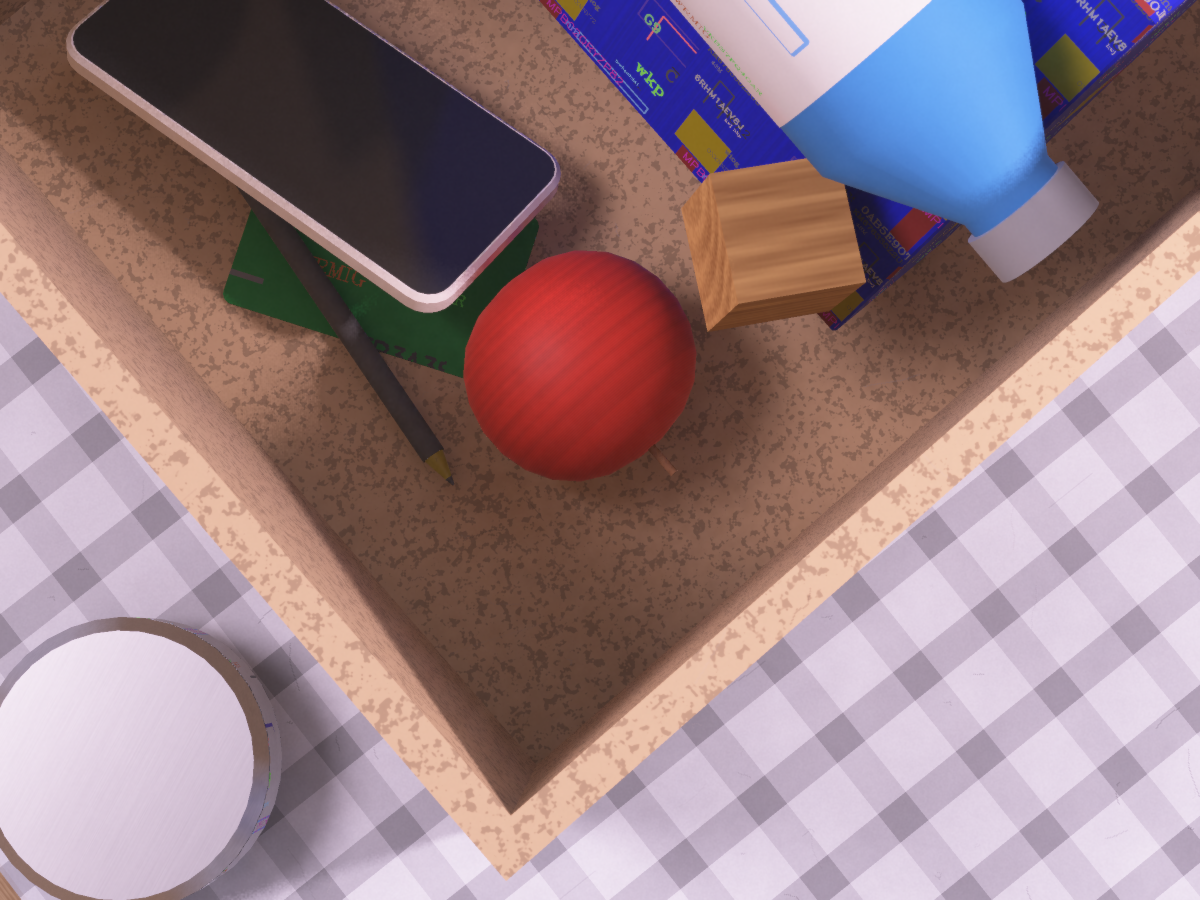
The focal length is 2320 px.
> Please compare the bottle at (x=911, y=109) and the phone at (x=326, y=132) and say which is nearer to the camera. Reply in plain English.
Of the phone at (x=326, y=132) and the bottle at (x=911, y=109), the one nearer the lens is the bottle.
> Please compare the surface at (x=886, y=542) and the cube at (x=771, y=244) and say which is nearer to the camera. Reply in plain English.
Of the cube at (x=771, y=244) and the surface at (x=886, y=542), the one nearer the lens is the surface at (x=886, y=542).
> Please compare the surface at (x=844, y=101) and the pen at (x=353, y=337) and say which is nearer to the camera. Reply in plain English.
Of the pen at (x=353, y=337) and the surface at (x=844, y=101), the one nearer the lens is the surface at (x=844, y=101).
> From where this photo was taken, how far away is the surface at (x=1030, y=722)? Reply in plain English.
The distance between the lens and the surface at (x=1030, y=722) is 0.703 meters.
